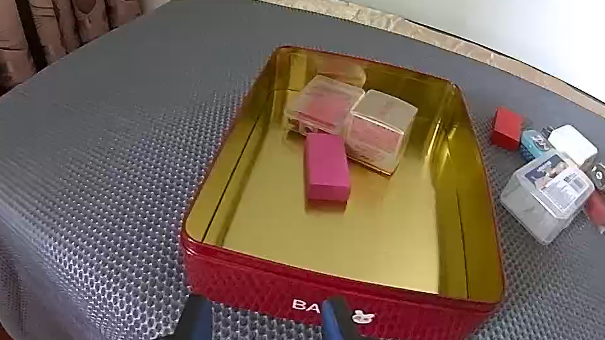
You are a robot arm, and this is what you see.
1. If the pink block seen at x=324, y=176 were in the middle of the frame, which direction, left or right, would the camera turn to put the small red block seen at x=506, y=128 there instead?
Right
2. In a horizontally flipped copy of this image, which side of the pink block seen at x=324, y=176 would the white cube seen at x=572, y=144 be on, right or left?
Left
